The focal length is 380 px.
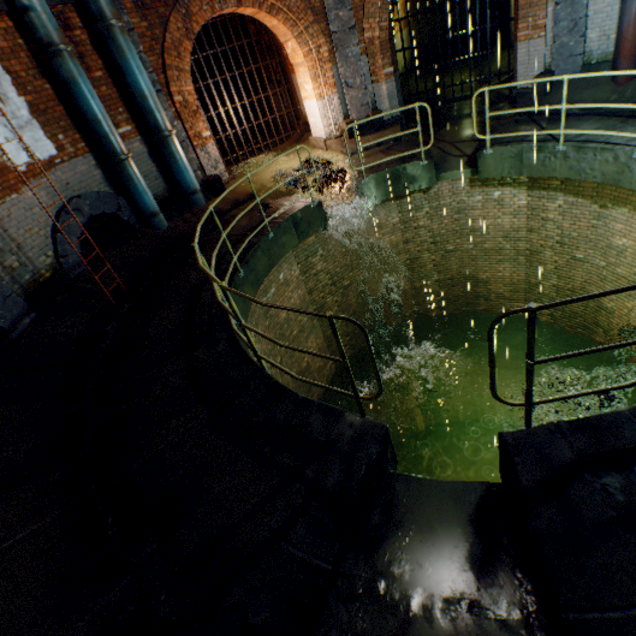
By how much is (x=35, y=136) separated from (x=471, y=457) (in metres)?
15.7

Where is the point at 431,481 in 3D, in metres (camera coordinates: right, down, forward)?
(1.04, 1.47, 3.52)

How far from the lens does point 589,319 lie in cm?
930

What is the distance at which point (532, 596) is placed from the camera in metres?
2.54

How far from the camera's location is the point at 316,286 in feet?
32.5

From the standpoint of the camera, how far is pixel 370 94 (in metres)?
11.0

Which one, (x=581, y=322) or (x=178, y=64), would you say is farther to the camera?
(x=581, y=322)

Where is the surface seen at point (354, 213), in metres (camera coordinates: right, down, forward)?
(0.95, -2.68, 9.64)

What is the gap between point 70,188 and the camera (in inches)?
307

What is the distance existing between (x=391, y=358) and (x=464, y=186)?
19.3ft

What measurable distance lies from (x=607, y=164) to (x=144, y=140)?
9813mm

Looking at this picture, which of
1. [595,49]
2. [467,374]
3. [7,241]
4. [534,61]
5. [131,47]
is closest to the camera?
[7,241]

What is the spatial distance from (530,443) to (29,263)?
801cm

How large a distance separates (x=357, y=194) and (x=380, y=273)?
2.55 meters

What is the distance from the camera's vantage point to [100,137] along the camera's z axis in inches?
308

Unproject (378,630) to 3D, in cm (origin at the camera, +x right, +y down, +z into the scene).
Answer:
(40, 203, 260)

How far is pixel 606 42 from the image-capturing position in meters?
8.37

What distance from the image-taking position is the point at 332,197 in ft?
31.4

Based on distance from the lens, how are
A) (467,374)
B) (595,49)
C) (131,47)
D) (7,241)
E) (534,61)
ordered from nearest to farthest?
(7,241), (131,47), (595,49), (534,61), (467,374)

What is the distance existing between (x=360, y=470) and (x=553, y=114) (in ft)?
32.0

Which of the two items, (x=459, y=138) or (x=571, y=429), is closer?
(x=571, y=429)

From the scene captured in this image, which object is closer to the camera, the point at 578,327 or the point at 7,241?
the point at 7,241

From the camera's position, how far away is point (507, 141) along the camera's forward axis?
8.20 meters
